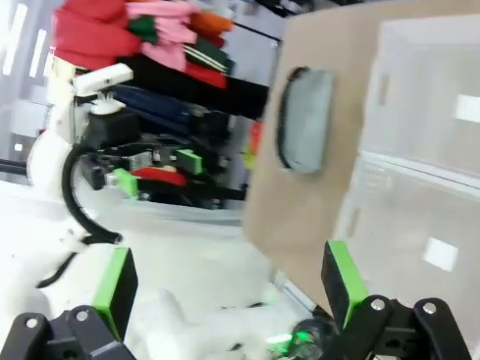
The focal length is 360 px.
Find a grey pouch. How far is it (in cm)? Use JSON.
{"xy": [306, 95], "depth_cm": 70.5}
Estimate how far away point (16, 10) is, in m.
3.66
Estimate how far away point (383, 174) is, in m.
0.53
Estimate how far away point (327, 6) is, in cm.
203.4
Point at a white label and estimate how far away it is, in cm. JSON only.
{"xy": [440, 254], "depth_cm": 42.5}
